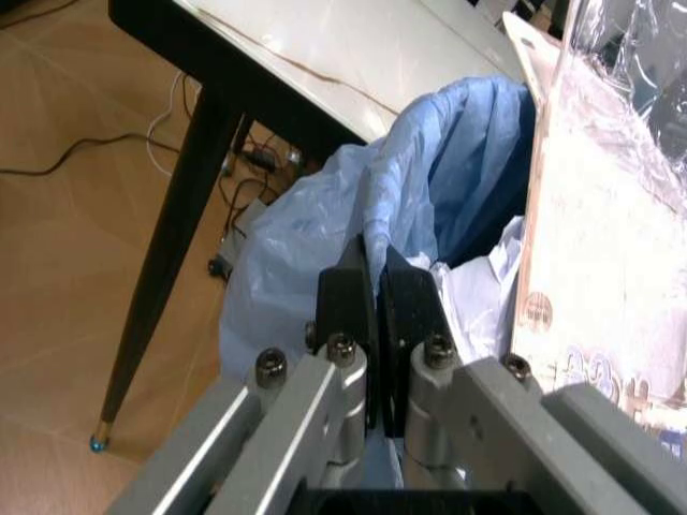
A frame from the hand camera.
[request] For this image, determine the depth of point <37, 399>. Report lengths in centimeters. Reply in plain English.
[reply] 71.4 centimetres, roughly.
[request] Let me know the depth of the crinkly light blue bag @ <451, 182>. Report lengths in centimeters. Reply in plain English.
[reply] Around 20.0 centimetres.
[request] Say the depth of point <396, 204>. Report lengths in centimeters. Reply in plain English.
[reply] Approximately 14.7 centimetres.
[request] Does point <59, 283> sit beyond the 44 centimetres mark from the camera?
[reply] Yep.
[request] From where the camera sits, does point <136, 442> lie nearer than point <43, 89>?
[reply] Yep.
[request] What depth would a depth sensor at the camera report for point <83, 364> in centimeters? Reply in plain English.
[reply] Its depth is about 78.0 centimetres.
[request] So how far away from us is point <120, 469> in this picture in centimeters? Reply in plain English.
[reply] 72.7 centimetres.
